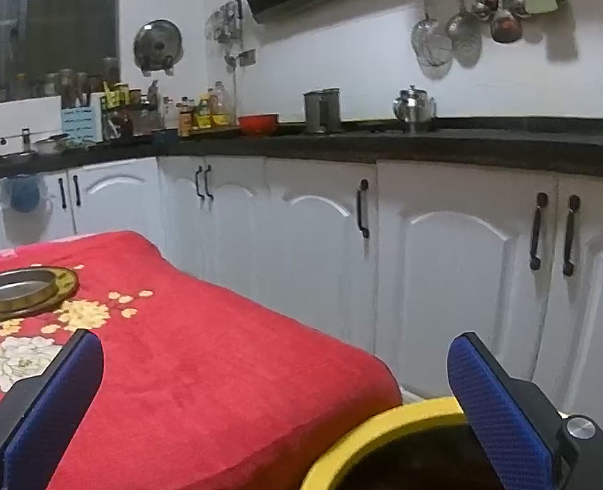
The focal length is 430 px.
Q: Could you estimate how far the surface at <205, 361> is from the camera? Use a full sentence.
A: Looking through the camera, the surface at <205, 361> is about 37.4 cm away.
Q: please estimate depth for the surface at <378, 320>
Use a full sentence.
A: Seen from the camera, the surface at <378, 320> lies at a depth of 96.8 cm.
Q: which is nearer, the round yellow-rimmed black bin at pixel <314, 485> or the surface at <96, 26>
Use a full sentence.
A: Between the round yellow-rimmed black bin at pixel <314, 485> and the surface at <96, 26>, the one that comes first in depth is the round yellow-rimmed black bin at pixel <314, 485>.
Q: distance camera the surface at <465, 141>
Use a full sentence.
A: The distance between the lens and the surface at <465, 141> is 68.4 cm.
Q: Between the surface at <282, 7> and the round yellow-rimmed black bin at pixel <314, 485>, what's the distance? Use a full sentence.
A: The straight-line distance between the surface at <282, 7> and the round yellow-rimmed black bin at pixel <314, 485> is 184.7 cm.
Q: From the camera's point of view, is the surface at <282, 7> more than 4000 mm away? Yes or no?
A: No
